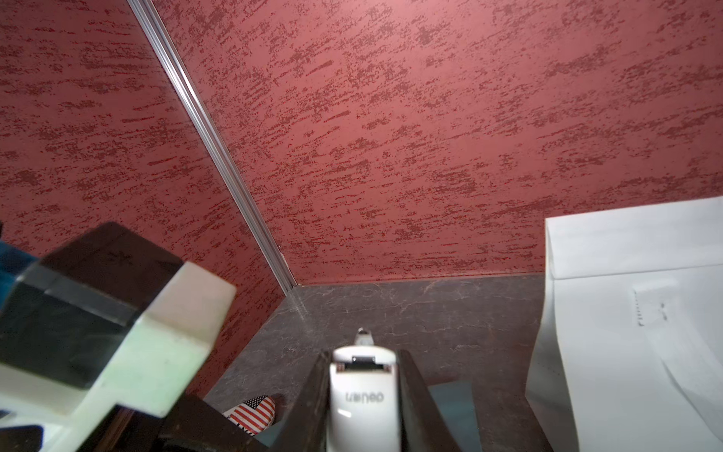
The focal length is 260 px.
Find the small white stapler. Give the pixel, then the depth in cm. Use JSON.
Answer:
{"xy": [363, 398], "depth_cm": 7.1}

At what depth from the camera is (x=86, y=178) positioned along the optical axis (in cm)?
45.8

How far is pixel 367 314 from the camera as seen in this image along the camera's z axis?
57.5 cm

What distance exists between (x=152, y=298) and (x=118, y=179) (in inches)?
24.20

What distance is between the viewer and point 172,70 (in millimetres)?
596

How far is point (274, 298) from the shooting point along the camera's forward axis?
0.793 m

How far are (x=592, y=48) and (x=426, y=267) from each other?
0.445m

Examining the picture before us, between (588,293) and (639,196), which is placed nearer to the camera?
(588,293)

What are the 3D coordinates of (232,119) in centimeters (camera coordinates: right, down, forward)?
(-32.0, -24.4, 62.7)

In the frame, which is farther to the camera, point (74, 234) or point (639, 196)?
point (74, 234)

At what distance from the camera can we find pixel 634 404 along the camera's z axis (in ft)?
0.556

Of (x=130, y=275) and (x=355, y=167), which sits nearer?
(x=130, y=275)

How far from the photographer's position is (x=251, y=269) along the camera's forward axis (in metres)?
0.735

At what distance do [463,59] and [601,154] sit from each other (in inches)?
9.90

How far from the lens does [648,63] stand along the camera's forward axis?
335 millimetres

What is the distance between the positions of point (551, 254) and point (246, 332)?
0.727 m

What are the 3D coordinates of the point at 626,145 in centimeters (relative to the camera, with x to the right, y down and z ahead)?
(38.9, -11.1, 38.1)

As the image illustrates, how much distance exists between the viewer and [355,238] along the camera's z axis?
66.0 centimetres
